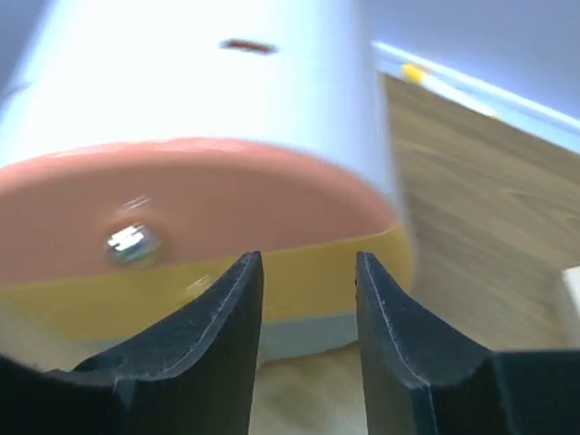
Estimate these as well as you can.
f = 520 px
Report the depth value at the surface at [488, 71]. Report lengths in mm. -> about 483 millimetres
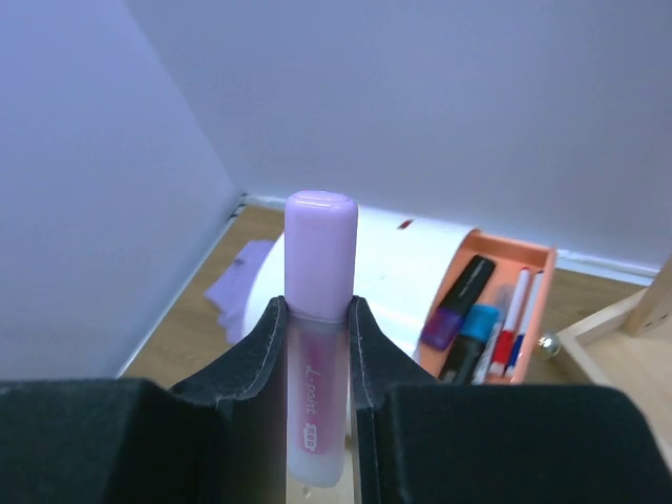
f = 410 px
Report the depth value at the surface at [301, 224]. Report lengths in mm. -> about 124 millimetres
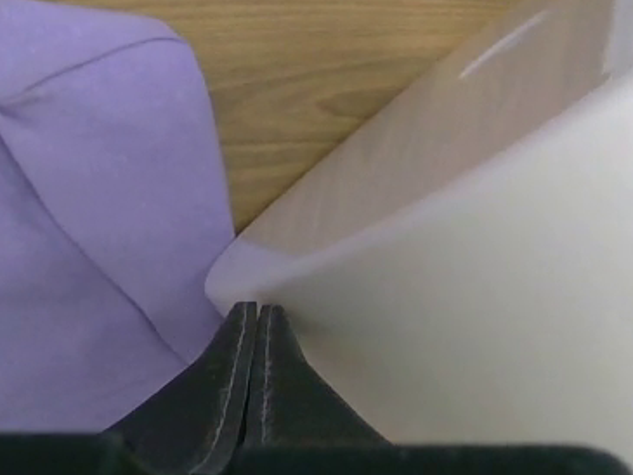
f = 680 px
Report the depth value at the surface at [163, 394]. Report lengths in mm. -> about 94 millimetres
